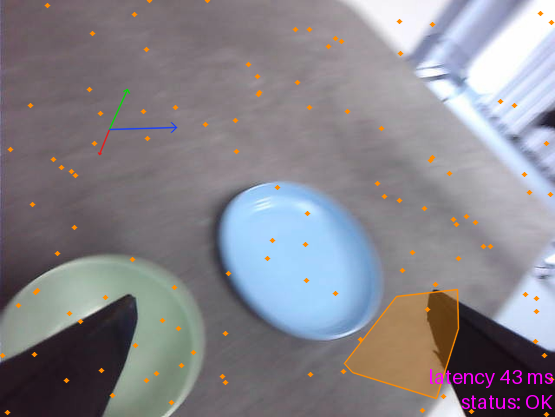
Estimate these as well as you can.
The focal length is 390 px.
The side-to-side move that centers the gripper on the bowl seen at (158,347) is 11.1 centimetres left.
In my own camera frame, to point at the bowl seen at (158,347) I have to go down.
